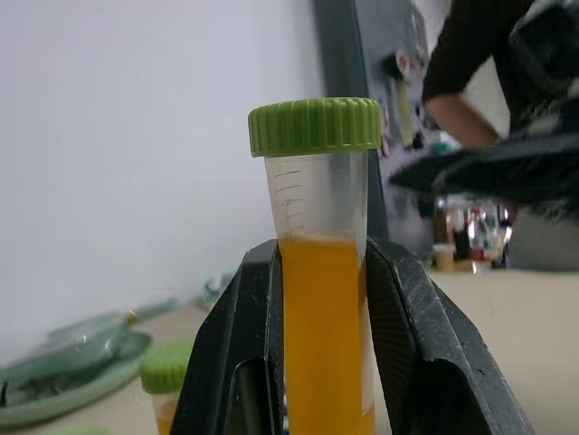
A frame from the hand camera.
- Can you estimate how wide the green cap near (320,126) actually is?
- 0.011 m
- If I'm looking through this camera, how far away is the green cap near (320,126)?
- 0.076 m
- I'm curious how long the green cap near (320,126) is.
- 0.030 m
